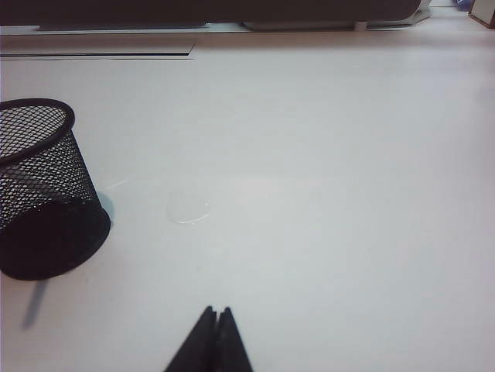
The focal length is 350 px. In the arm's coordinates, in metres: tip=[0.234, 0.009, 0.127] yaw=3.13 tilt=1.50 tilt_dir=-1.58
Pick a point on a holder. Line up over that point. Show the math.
Holder: at (42, 194)
Where the gripper would land: below the picture
Gap right in the picture: about -0.131 m
Gap up in the picture: about 0.125 m
Picture right, in the arm's axes = (cos(yaw), sin(yaw)) = (cos(3.13), sin(3.13)) = (-1.000, 0.012)
Picture up, in the arm's axes = (-sin(yaw), cos(yaw)) = (-0.012, -1.000)
Move = gap right * picture right + gap up * picture up = -0.131 * (-1.000, 0.012) + 0.125 * (-0.012, -1.000) = (0.130, -0.127) m
Goal = tip + move = (0.234, 0.009) + (0.130, -0.127) = (0.364, -0.118) m
Distance to move = sqrt(0.130^2 + (-0.127)^2) = 0.182 m
Already lined up (within 0.02 m)? 0.182 >= 0.02, so no
